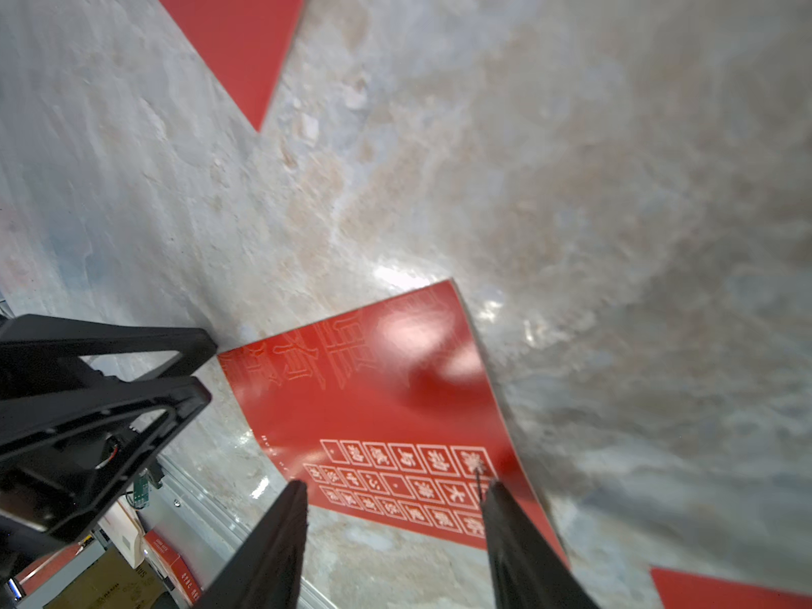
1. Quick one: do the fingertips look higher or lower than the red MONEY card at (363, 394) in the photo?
The fingertips are lower in the photo.
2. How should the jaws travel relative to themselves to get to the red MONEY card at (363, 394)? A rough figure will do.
1 centimeter to the left, 1 centimeter up, 3 centimeters forward.
